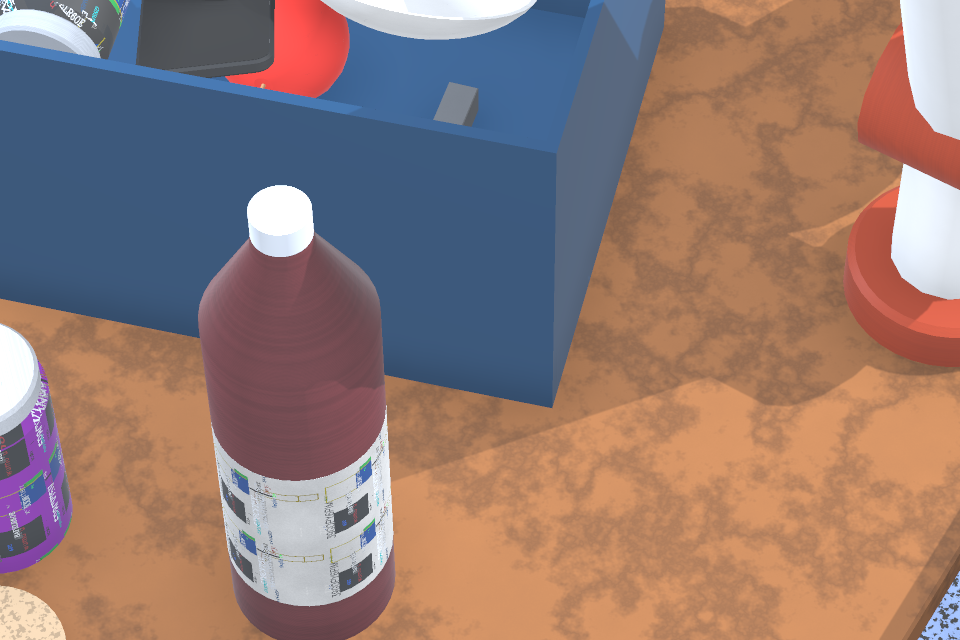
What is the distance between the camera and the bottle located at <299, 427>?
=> The depth of the bottle located at <299, 427> is 4.9ft.
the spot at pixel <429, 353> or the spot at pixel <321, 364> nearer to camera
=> For the spot at pixel <429, 353> versus the spot at pixel <321, 364>, closer to the camera is the spot at pixel <321, 364>.
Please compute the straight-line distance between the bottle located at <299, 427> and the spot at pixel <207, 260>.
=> Taking depth into account, the bottle located at <299, 427> and the spot at pixel <207, 260> are 0.8ft apart.
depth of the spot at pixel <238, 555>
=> The depth of the spot at pixel <238, 555> is 5.3ft.
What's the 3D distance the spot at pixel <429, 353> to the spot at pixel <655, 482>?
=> The Euclidean distance from the spot at pixel <429, 353> to the spot at pixel <655, 482> measures 0.5ft.
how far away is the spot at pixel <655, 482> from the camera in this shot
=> From where the picture was taken, the spot at pixel <655, 482> is about 5.6ft away.
